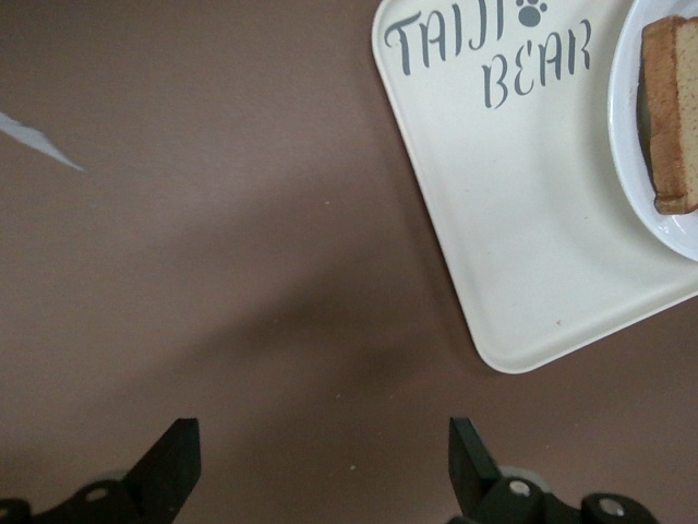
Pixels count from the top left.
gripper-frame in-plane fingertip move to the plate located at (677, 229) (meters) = right by 0.23 and up by 0.08
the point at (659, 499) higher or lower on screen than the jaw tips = lower
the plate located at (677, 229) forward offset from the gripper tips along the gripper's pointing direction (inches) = 5
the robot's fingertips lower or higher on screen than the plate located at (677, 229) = lower
